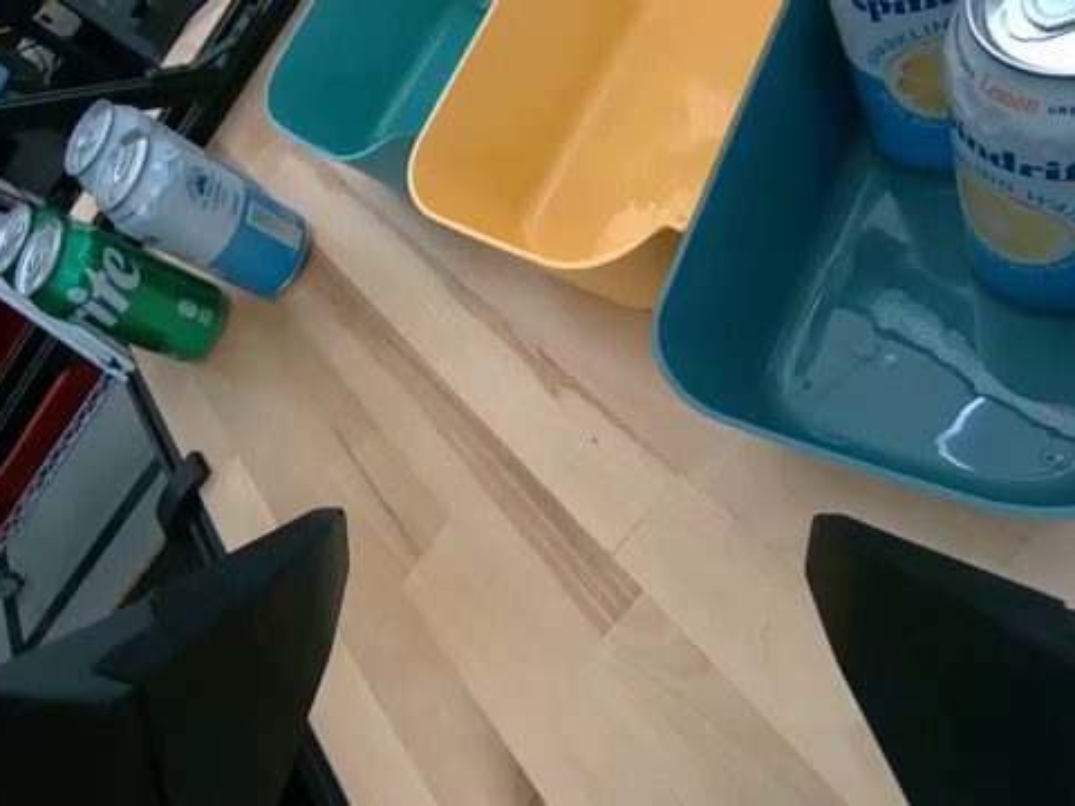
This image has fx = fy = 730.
- Measured horizontally, which side edge of the photo is a longer distance from the blue tray located at <838, 343>: left or right?
a: right
b: left
- b
- Which vertical edge of the picture, left or right, is nearest to the green can located at <92, 280>?
a: left
b: right
- a
- Facing the lens head-on, would the green can located at <92, 280> be off to your right or left?
a: left
b: right
- b
